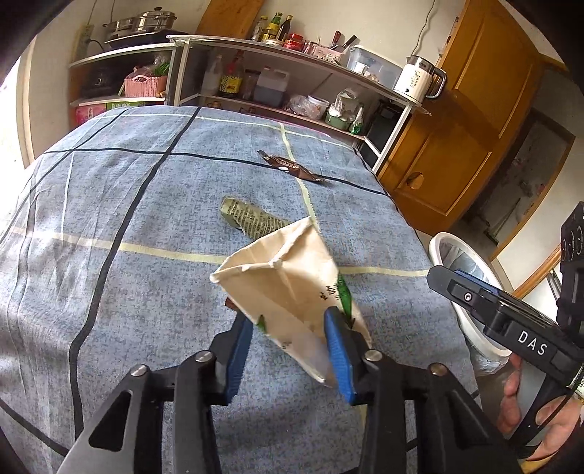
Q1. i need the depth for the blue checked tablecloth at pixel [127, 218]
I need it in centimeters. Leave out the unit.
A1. 14.9

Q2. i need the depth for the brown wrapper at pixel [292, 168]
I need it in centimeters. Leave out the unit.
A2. 26.8

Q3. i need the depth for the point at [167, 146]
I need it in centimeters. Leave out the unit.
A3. 23.7

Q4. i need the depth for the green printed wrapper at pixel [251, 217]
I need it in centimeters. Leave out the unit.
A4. 15.9

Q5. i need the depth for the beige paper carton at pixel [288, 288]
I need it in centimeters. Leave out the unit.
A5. 10.4

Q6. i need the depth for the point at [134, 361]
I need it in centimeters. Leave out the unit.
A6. 8.9

